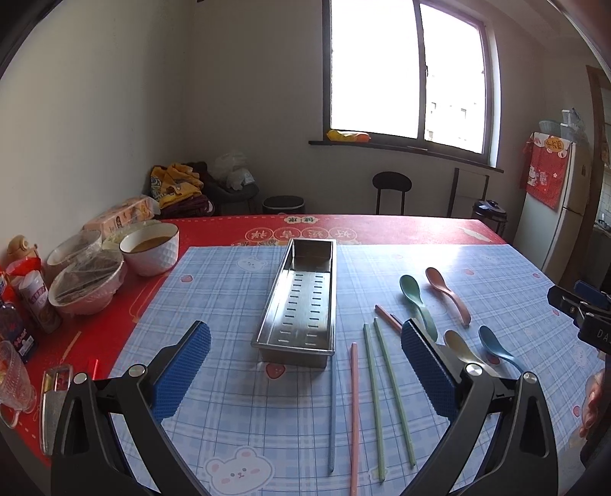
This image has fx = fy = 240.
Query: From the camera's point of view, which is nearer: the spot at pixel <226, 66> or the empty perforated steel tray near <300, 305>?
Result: the empty perforated steel tray near <300, 305>
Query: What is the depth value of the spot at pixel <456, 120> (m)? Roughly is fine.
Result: about 1.28 m
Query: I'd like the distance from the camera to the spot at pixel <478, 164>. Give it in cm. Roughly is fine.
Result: about 129 cm
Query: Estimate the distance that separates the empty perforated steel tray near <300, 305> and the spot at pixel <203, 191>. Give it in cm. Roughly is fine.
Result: about 89 cm
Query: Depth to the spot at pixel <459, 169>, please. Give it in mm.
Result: about 1320 mm
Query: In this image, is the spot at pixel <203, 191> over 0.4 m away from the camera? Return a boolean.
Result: true
